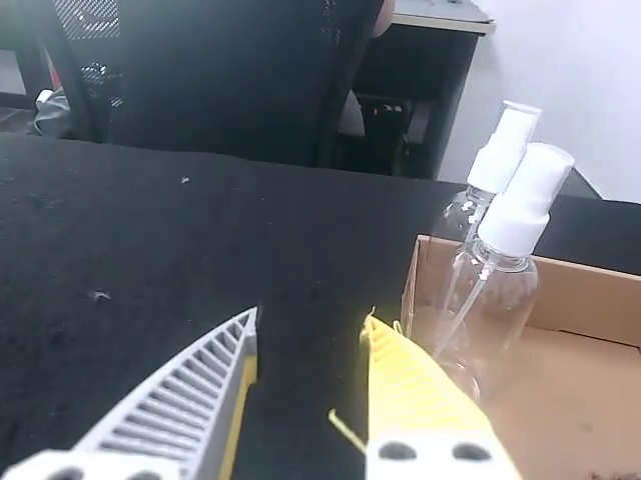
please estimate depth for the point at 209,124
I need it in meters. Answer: 0.697 m
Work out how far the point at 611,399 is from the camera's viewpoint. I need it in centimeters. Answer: 26.0 cm
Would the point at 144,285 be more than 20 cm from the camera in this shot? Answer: yes
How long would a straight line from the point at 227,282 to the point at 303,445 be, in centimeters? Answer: 12.1 cm
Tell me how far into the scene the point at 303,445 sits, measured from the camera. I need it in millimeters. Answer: 222 mm
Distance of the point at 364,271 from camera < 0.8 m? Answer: yes
